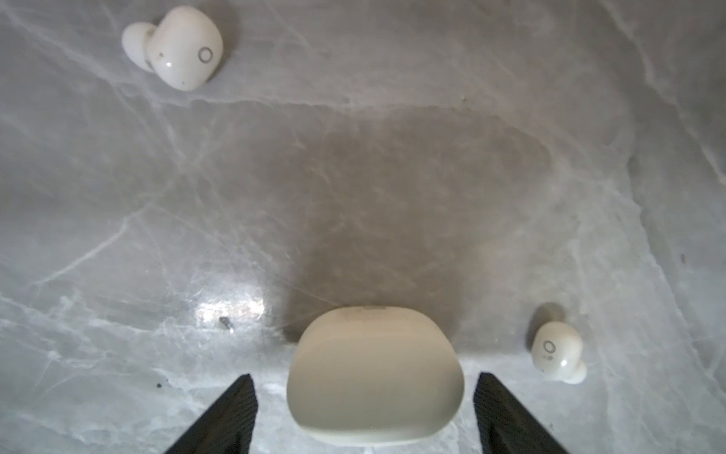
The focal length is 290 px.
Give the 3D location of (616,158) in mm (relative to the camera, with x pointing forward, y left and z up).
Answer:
(108, -95, 24)

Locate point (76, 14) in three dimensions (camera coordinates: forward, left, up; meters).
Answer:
(0.087, 0.088, 0.061)

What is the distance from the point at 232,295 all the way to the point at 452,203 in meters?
0.09

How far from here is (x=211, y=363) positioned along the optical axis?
115 mm

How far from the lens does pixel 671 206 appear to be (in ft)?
0.37

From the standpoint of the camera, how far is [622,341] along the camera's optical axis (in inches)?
4.92

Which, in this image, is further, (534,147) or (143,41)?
(534,147)

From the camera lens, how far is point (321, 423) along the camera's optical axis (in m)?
0.09

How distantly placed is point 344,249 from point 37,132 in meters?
0.11

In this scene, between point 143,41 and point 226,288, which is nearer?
point 143,41

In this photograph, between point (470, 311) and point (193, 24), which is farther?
point (470, 311)

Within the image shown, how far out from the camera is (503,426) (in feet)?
0.23

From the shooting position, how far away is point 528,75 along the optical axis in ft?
0.33

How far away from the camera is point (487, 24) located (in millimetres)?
95

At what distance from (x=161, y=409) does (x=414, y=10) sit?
17.1cm

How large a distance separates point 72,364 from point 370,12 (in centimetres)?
16.4

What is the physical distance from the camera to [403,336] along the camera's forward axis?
91 mm

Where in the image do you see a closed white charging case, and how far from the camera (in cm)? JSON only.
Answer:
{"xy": [374, 376], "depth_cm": 9.1}
